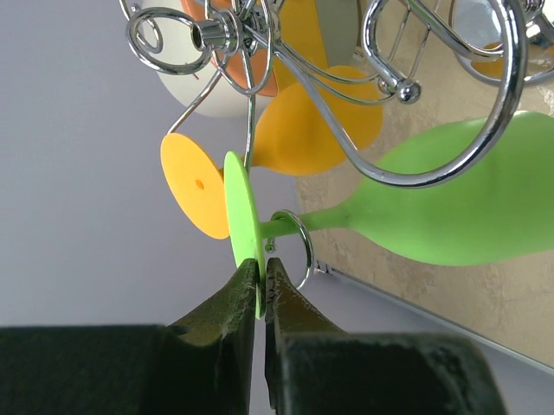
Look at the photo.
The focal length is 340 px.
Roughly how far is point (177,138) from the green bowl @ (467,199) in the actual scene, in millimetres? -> 159 millimeters
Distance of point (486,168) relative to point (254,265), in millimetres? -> 103 millimeters
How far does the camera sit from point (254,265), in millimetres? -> 135 millimeters
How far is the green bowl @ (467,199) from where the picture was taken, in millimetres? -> 138 millimeters
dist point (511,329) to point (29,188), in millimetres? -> 707 millimeters
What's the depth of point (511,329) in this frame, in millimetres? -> 444 millimeters
